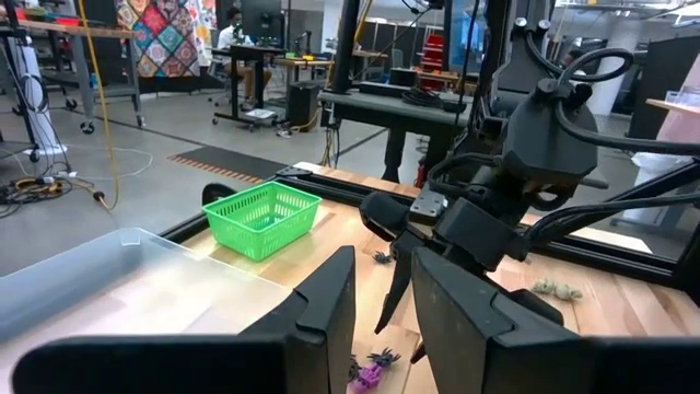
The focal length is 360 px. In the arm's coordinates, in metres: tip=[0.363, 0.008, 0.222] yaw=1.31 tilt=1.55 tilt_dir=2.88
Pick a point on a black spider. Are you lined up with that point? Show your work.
Black spider: at (385, 359)
Where the gripper would land if lowered vertically: below the picture
Offset right in the picture ≈ 0.054 m
Offset up in the picture ≈ 0.182 m
Picture right, in the arm's axes = (cos(yaw), sin(yaw)) = (cos(1.31), sin(1.31)) = (0.258, 0.966)
Picture up, in the arm's axes = (-sin(yaw), cos(yaw)) = (-0.966, 0.258)
Move = offset right × picture right + offset up × picture up = 0.054 × (0.258, 0.966) + 0.182 × (-0.966, 0.258) = (-0.162, 0.099) m
New position = tip + move = (0.363, 0.008) + (-0.162, 0.099) = (0.201, 0.107) m
Length of the move = √((-0.162)² + 0.099²) = 0.190 m
Lined up (within 0.02 m)? 0.190 ≥ 0.02, so no
